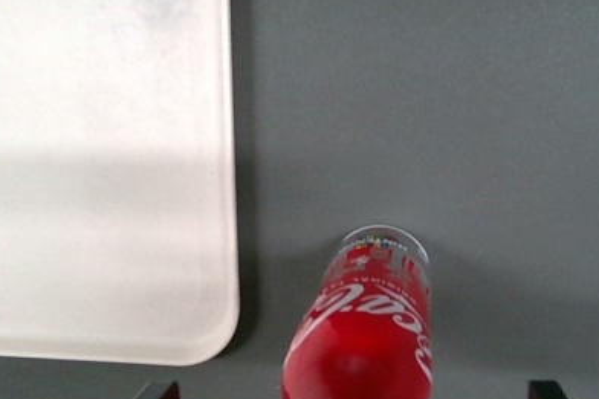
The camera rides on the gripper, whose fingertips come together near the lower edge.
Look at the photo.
Along the tool's pointing axis, how far past the tip is the bottle @ (364, 375), in cm? A rough figure will do. -> 2 cm
